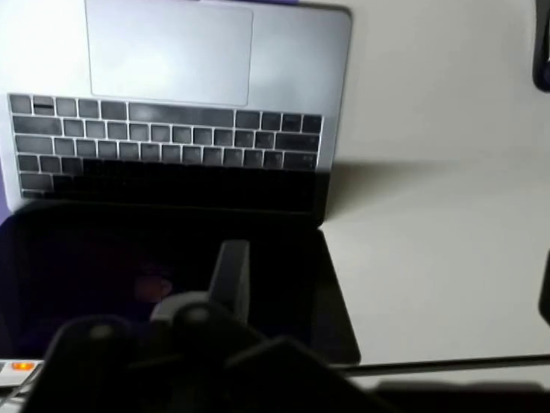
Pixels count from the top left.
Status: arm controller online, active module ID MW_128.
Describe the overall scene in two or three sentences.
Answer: An open laptop with a grey body rests on a pale surface, appearing upside down from the camera's viewpoint. Its screen looks dark, and a shadow falls to the right of it. Dark, out-of-focus shapes fill part of the bottom edge.
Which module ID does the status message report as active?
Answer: MW_128
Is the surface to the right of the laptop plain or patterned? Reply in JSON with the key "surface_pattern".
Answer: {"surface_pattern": "plain"}
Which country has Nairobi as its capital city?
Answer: Nairobi is the capital of Kenya.
Is the point at (380, 321) farther from the camera than the point at (402, 166), or is it the other way around?
Answer: point at (380, 321)
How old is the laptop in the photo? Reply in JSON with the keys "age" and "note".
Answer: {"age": null, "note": "can't tell from the photo"}
